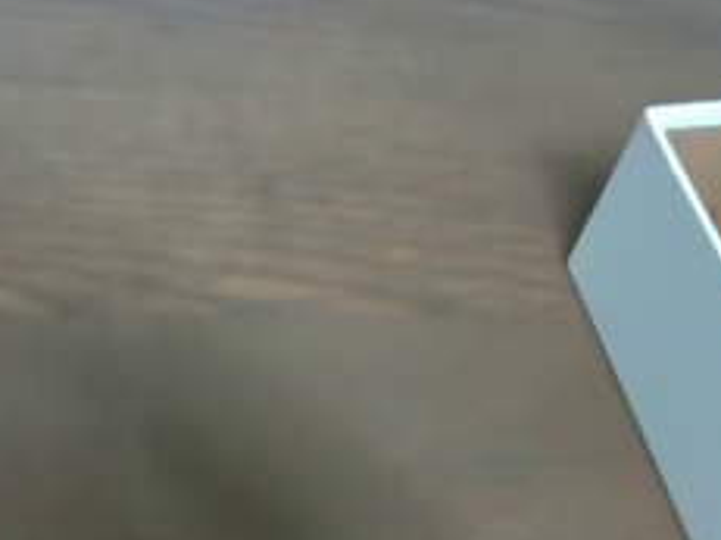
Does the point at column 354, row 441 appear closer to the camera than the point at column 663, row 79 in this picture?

yes

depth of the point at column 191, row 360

0.427 meters

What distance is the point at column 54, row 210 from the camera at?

0.463 meters

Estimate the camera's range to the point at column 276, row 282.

0.458 meters

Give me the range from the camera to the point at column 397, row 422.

0.425 meters

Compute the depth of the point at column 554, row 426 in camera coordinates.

0.436 meters

